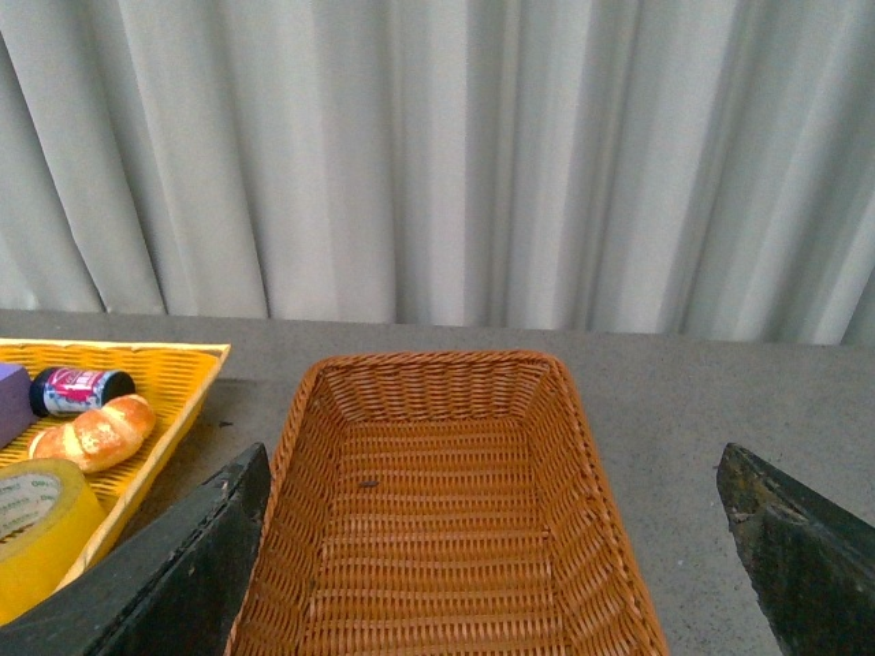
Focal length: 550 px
[INFO] gap fingertips the basket at 442,520: 33.9 cm.
